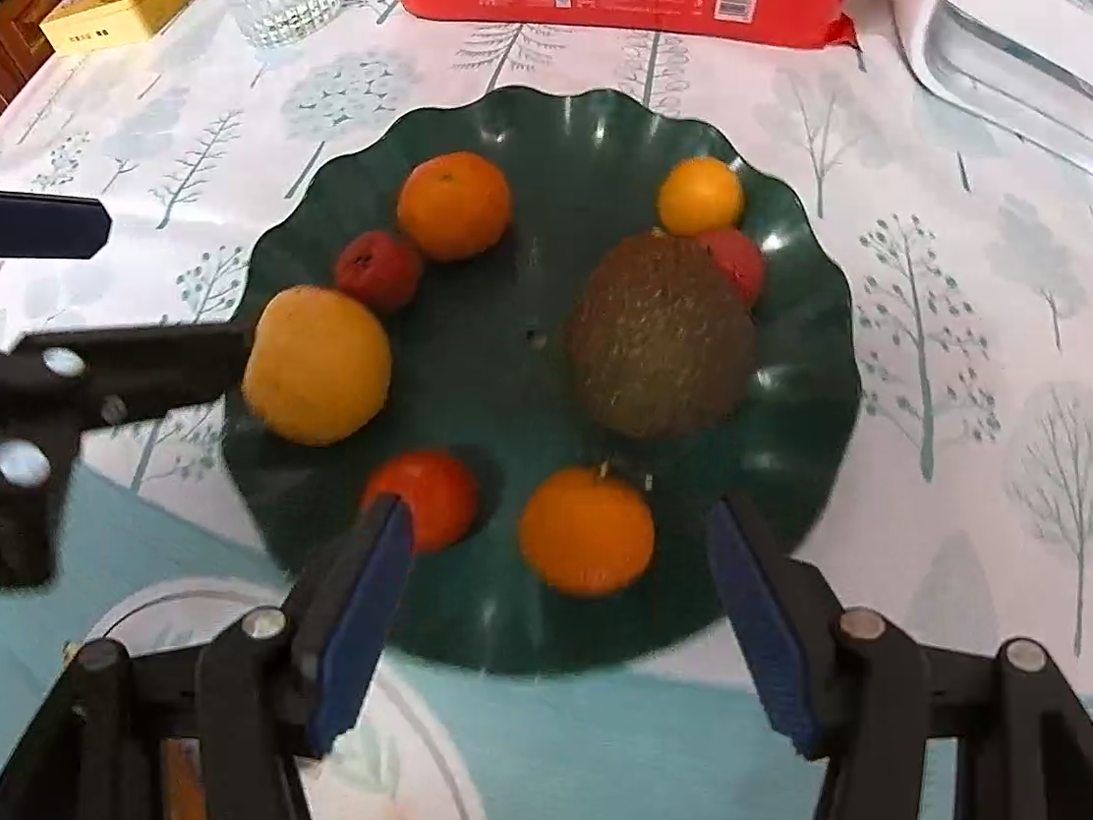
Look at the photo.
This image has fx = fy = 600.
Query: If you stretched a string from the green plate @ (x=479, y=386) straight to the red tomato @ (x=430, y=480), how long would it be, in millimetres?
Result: 49
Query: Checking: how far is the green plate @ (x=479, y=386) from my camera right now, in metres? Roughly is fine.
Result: 0.22
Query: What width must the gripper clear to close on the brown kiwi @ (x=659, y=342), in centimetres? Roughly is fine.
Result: 5
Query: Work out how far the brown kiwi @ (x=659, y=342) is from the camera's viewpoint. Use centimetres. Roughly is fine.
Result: 17
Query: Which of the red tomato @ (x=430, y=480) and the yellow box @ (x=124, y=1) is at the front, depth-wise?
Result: red tomato
